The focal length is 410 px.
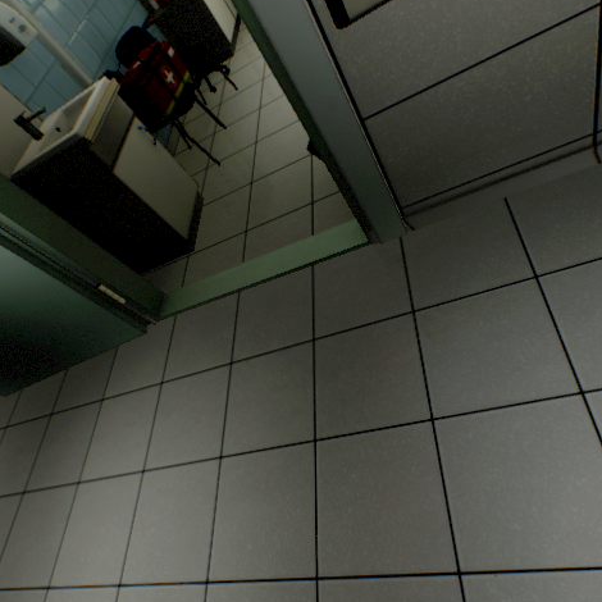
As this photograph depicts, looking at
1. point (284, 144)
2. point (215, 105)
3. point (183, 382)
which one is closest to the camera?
point (183, 382)

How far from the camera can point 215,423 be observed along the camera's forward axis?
2.03m

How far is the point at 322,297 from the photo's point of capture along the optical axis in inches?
83.9

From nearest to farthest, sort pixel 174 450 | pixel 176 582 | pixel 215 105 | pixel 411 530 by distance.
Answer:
1. pixel 411 530
2. pixel 176 582
3. pixel 174 450
4. pixel 215 105

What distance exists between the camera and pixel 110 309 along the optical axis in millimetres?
2507

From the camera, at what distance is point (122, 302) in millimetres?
2535

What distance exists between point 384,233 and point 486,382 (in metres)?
0.91

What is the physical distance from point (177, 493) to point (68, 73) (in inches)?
123

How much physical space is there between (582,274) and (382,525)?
1194 mm

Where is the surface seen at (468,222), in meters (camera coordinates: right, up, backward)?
(0.79, 0.36, -1.92)

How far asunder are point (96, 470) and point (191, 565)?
0.92 metres

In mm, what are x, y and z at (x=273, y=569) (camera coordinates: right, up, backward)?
(-104, -1024, -1496)

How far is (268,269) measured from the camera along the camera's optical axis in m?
2.43

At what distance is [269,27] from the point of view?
4.50ft

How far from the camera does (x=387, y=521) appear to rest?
139 cm

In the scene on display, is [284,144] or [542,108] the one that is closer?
[542,108]

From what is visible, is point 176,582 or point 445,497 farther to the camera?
point 176,582

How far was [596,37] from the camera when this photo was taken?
1.39 meters

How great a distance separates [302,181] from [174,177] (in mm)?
934

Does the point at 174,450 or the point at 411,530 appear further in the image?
the point at 174,450

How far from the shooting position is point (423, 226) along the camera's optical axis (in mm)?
2039

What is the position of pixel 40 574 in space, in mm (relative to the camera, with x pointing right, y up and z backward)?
(-1339, -1413, -2072)

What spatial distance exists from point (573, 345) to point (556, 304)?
179mm
